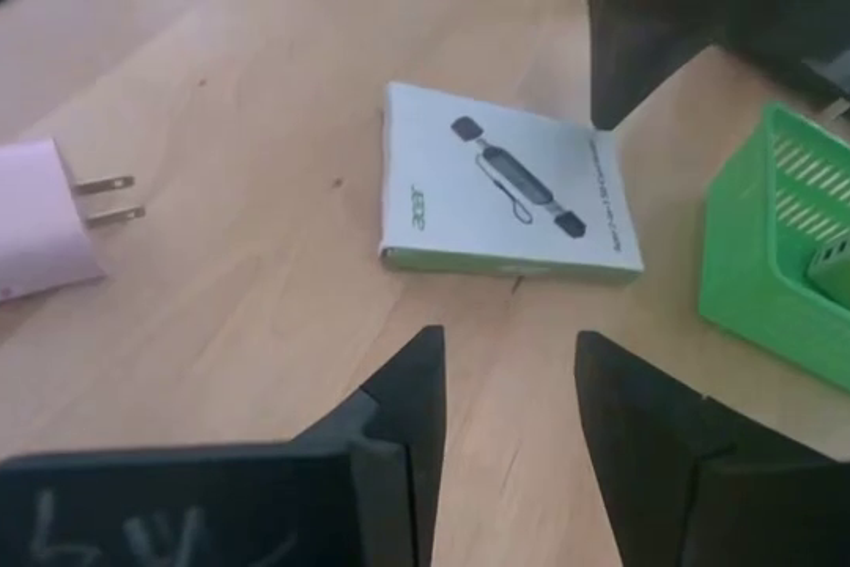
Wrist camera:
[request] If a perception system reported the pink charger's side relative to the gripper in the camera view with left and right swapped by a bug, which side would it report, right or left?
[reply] Right
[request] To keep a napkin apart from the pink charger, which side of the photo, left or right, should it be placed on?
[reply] Right
